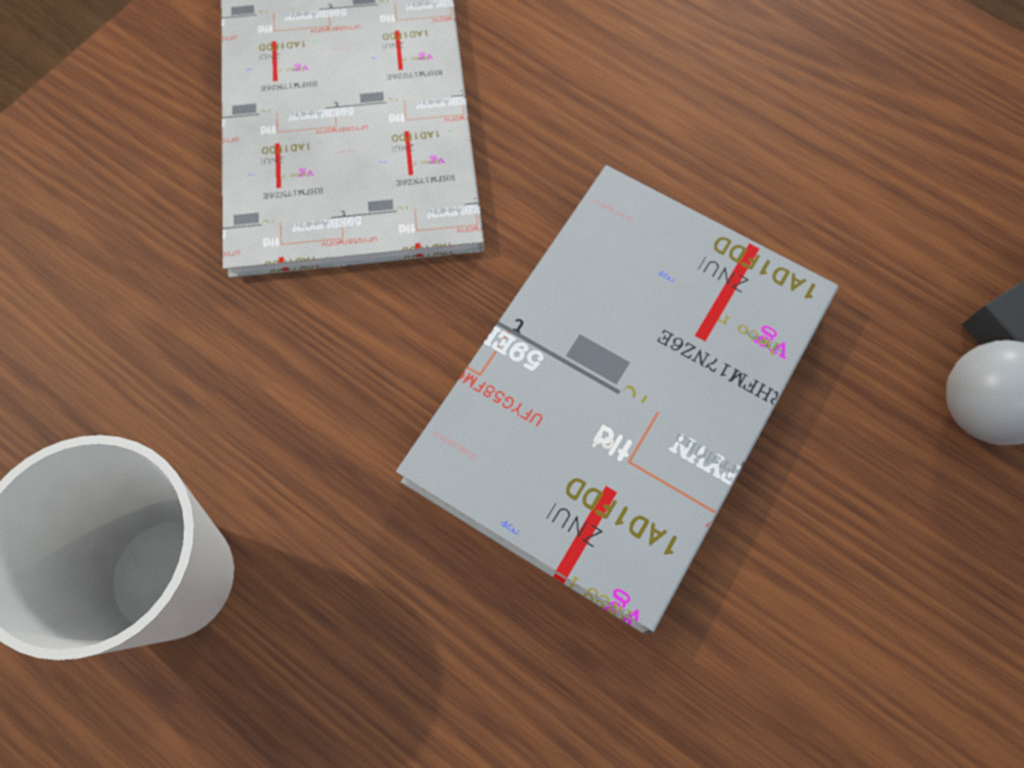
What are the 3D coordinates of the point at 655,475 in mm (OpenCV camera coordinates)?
(62, 40, 364)

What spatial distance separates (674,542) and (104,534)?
23.7 centimetres

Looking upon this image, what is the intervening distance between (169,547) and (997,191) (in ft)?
1.456

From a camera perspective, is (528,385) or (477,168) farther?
(477,168)

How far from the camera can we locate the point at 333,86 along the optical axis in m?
0.447

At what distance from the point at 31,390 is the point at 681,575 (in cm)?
30.9

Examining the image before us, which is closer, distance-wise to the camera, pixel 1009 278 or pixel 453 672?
pixel 453 672

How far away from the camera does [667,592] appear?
1.139ft

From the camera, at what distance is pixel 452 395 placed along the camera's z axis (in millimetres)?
376

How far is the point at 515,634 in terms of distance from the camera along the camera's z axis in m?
0.360

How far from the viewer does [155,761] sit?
34.1cm

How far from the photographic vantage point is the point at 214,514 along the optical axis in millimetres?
376

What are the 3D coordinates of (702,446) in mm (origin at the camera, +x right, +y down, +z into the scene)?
(83, 27, 369)

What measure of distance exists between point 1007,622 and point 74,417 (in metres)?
0.426

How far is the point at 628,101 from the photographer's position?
18.02 inches

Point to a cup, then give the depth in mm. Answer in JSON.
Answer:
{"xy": [104, 552], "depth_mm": 354}

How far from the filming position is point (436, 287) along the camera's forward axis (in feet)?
1.368
